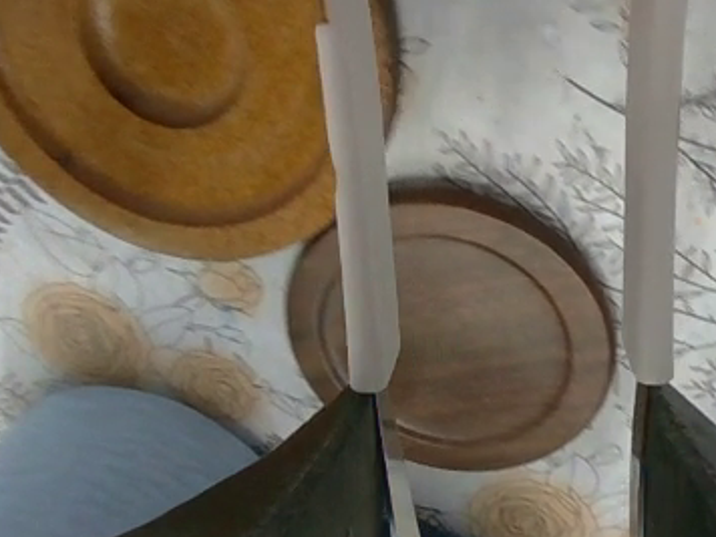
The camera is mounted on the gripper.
### What is the distance between the surface at <99, 55> and the surface at <300, 529>, measured point to point? In cm, please. Answer in a sentence.
In the real scene, the surface at <99, 55> and the surface at <300, 529> are separated by 15.7 centimeters, point to point.

### What's the range from the camera to the surface at <690, 393>? In cm, please. Tell me briefly.
The surface at <690, 393> sits 22.2 centimeters from the camera.

### please estimate depth for the surface at <298, 485>
In cm, please. Answer in a sentence.
The range from the camera to the surface at <298, 485> is 9.9 centimeters.

### The surface at <99, 55> closer than 41 centimeters to the lens?
Yep

### Compute the depth of the surface at <602, 262> in camera coordinates. In cm, please. Answer in a sentence.
The surface at <602, 262> lies at roughly 21.1 centimeters from the camera.

### How much distance lies between the surface at <600, 232> and the surface at <298, 485>, point to point? In cm, please. Answer in a sentence.
The surface at <298, 485> lies at a distance from the surface at <600, 232> of about 13.0 centimeters.

### What is the distance between the camera and the surface at <300, 529>? In cm, please. Answer in a sentence.
Measured from the camera, the surface at <300, 529> is 9.1 centimeters away.

